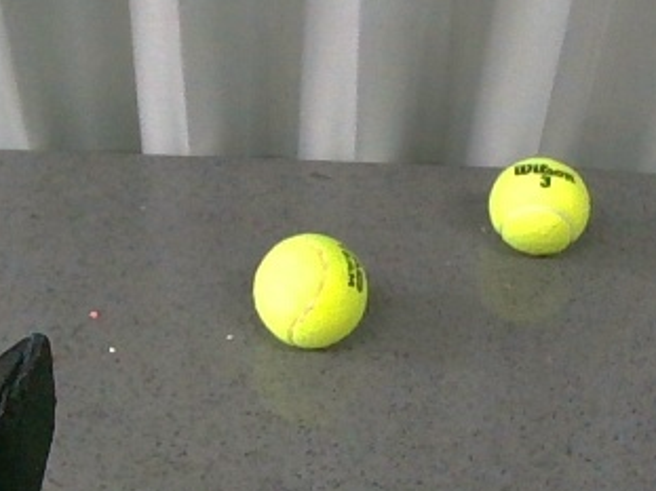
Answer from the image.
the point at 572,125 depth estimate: 71.2 centimeters
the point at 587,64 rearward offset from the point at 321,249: 18.5 centimeters
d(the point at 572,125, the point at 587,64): 5.7 centimeters
